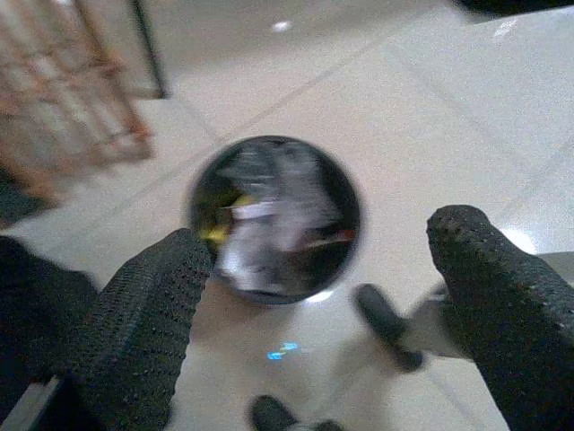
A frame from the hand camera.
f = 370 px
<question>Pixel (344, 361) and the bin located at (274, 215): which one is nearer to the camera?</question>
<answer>The bin located at (274, 215).</answer>
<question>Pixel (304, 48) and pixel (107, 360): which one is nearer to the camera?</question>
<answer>Pixel (107, 360).</answer>
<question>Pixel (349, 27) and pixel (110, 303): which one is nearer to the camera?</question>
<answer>Pixel (110, 303).</answer>
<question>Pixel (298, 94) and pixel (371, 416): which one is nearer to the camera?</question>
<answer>Pixel (371, 416).</answer>
